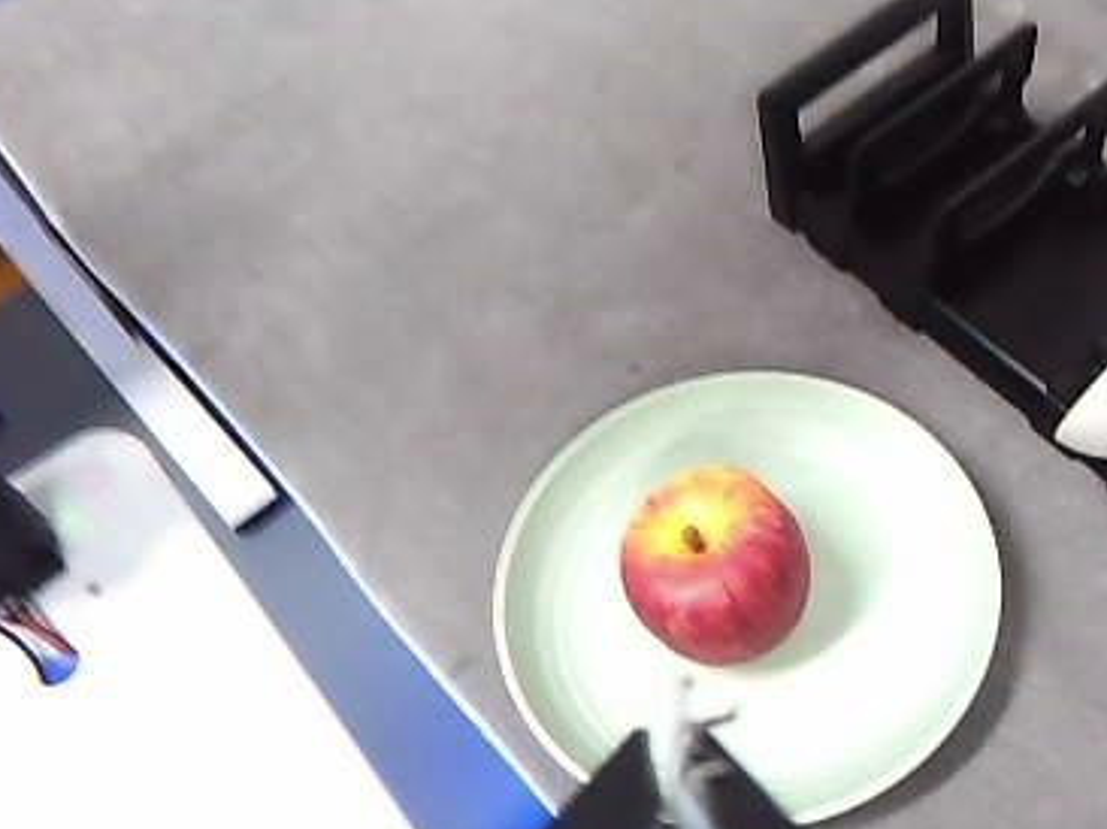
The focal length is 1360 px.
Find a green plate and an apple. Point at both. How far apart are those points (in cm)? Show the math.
Green plate: pixel (842, 709), depth ≈ 52.4 cm
Apple: pixel (715, 564), depth ≈ 49.7 cm
Gap in the image plane ≈ 7.6 cm
Depth gap = 52.4 - 49.7 = 2.7 cm
Total distance = √(gap in the image plane² + depth gap²) = √(7.6² + 2.7²) = 8.1 cm
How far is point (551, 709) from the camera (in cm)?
52.9
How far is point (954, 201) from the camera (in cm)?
55.6
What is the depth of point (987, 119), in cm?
63.9
